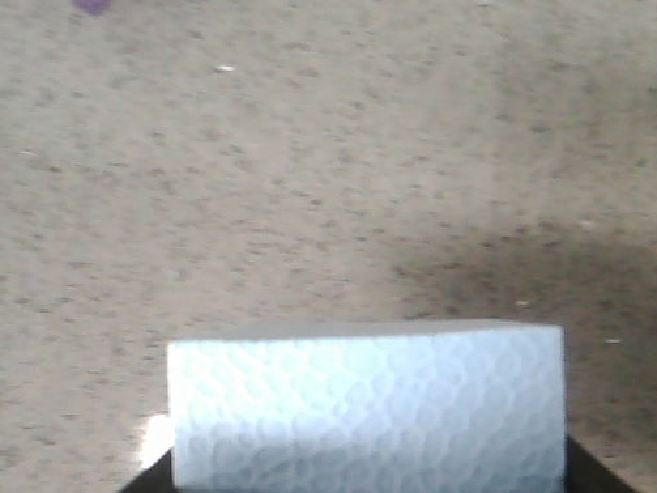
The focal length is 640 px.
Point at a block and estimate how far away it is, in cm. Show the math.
Position in the image: (368, 471)
Opposite edges: (174, 479), (563, 473)
Span in pixels = sqrt((563 - 174)**2 + (479 - 473)**2) = 389 px
Real span ~ 5.8 cm
Depth = focal length * real span / span in pixels = 640 * 5.8 / 389 = 9.5 cm
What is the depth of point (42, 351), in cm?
26.1
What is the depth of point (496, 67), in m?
0.24
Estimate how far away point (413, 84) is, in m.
0.24
